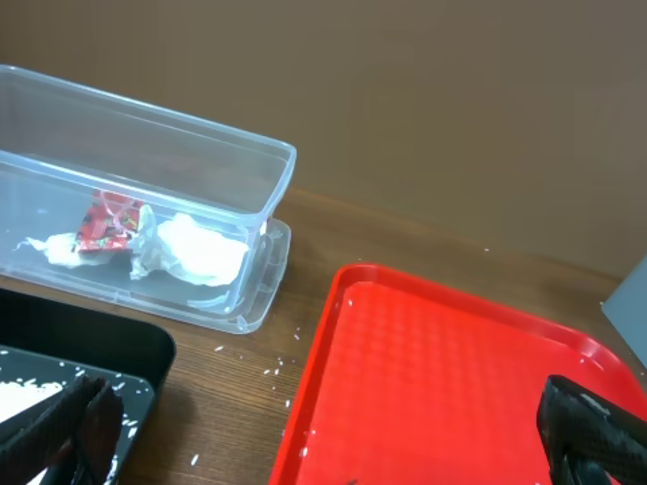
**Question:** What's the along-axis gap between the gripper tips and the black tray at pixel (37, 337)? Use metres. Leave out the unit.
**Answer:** 0.152

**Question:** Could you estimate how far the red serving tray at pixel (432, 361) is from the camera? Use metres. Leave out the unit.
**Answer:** 0.377

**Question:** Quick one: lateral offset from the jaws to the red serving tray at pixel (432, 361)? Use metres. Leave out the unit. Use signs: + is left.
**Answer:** -0.088

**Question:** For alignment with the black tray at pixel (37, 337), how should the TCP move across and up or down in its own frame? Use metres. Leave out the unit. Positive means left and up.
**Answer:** [0.187, -0.104]

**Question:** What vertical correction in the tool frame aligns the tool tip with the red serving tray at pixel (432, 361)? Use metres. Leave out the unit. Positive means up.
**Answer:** -0.185

